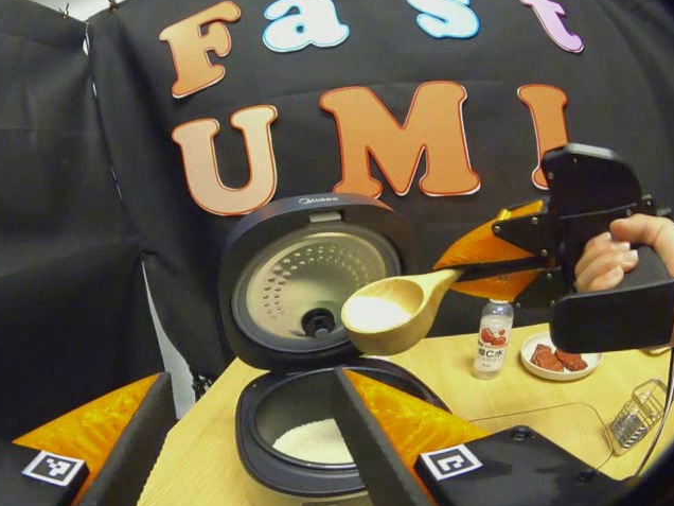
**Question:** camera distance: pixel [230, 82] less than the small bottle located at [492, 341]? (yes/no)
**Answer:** no

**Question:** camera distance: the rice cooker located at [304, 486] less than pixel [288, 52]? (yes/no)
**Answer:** yes

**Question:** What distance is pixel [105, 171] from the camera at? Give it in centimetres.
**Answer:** 87.8 cm

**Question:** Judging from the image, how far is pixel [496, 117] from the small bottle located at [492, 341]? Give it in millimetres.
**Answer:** 546 mm

